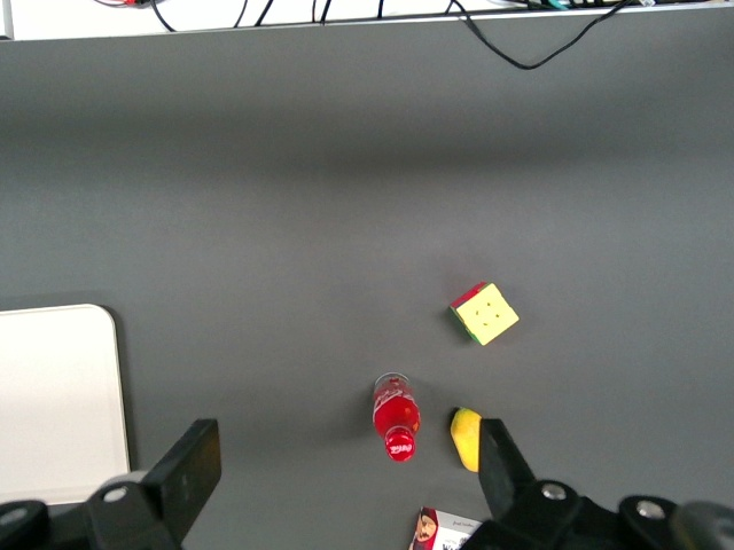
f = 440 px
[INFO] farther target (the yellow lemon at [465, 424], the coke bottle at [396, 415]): The yellow lemon
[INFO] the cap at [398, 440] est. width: 2.7 cm
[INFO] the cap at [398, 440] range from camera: 41.4 cm
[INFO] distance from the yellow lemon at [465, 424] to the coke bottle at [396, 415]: 14.2 cm
